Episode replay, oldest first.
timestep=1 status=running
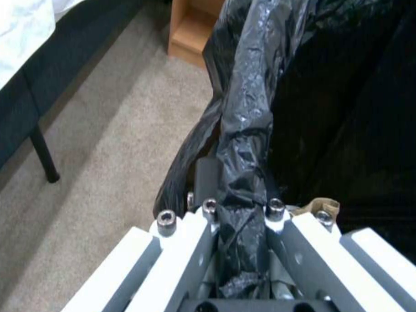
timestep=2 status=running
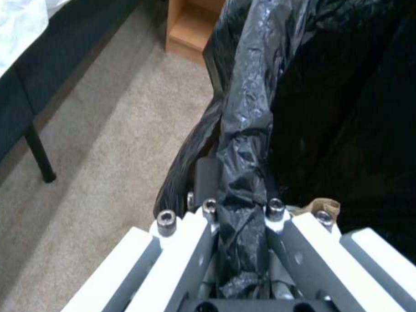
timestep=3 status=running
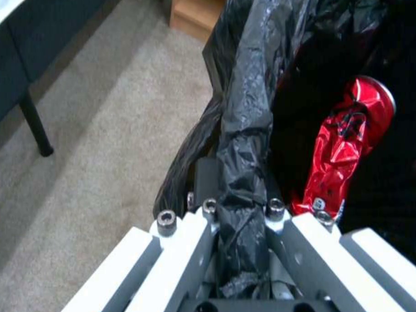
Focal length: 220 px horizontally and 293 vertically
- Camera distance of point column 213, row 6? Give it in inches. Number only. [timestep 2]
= 45.1
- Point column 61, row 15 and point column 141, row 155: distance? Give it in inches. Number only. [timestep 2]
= 13.7
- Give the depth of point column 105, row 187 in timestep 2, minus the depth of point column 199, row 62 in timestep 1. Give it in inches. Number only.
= -14.8
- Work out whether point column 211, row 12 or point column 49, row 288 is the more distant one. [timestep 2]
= point column 211, row 12
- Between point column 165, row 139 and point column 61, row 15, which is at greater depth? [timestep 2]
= point column 165, row 139
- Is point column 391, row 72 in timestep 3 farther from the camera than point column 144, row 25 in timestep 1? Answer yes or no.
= No
